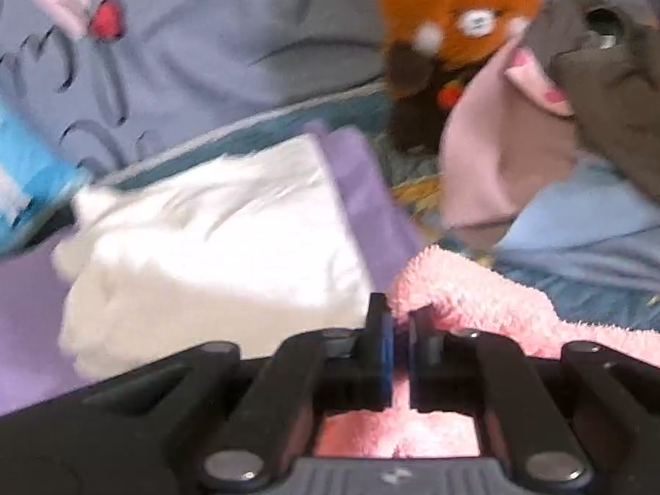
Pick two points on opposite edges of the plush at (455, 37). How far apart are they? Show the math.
Real span ≈ 13.2 cm
Endpoints: (384, 43), (522, 33)
Span in pixels = sqrt((522 - 384)^2 + (43 - 33)^2) = 138 px
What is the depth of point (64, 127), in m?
0.559
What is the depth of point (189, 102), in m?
0.586
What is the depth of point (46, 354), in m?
0.349
